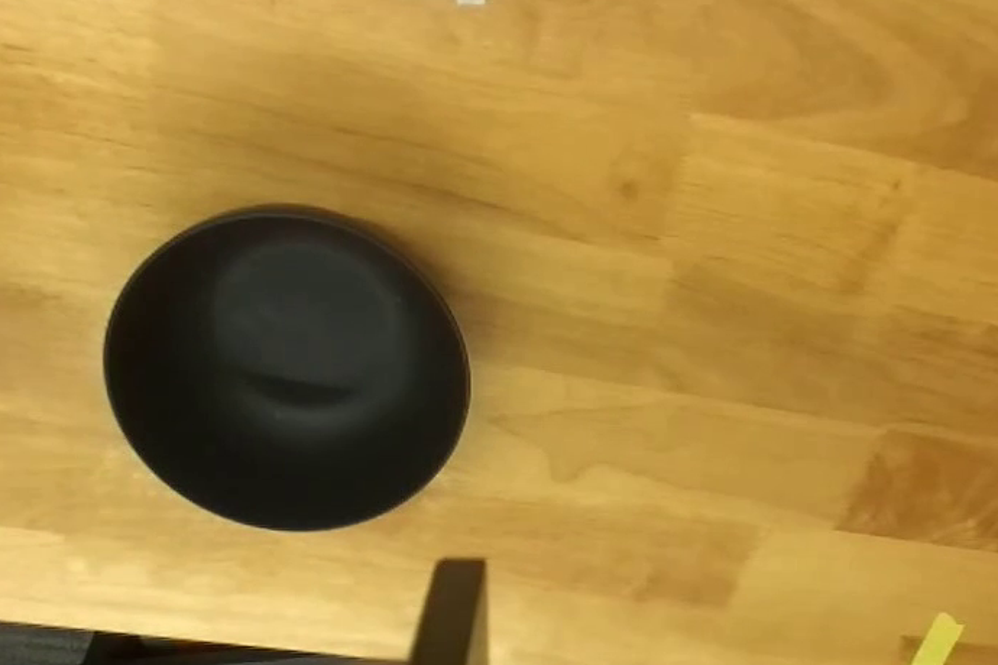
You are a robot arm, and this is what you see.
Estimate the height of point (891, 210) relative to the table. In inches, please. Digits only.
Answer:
0.0
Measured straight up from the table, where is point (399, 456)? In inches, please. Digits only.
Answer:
1.7
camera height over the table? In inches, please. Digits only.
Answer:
20.7
